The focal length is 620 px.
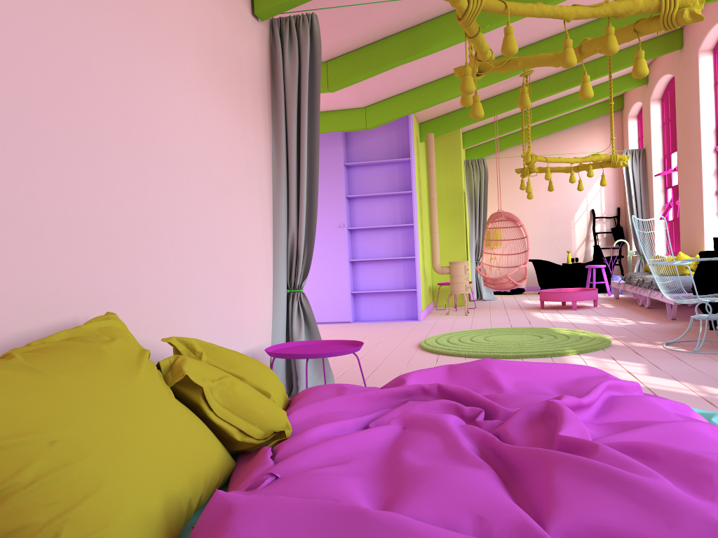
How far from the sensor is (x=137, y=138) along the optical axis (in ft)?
9.03

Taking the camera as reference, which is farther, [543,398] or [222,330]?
[222,330]

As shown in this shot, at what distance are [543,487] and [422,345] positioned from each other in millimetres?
4861

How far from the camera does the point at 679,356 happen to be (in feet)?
17.2

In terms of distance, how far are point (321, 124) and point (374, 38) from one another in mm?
2395

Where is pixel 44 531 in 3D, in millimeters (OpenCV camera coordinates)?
(-683, 555, 1351)

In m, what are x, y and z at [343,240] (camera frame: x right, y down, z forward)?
(-0.22, -0.52, 9.09)

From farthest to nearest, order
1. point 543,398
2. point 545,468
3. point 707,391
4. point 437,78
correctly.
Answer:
point 437,78, point 707,391, point 543,398, point 545,468

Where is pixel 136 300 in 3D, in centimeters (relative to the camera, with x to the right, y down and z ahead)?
(-96, 10, 269)

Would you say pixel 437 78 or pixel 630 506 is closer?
pixel 630 506

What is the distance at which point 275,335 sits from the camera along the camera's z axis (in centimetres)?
435

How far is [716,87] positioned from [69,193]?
8.98 m

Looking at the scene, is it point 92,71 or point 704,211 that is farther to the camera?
point 704,211

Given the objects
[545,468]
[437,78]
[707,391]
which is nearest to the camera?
[545,468]

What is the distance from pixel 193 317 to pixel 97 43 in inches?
53.6

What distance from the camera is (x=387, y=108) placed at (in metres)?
8.11

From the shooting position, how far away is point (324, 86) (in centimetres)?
619

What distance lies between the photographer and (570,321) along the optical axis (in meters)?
8.01

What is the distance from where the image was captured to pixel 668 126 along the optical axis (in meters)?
10.9

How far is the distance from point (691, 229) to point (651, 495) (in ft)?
29.5

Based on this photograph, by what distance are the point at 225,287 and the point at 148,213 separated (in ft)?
2.89

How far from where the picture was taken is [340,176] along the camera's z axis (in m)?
9.06

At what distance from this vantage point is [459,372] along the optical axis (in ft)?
8.90
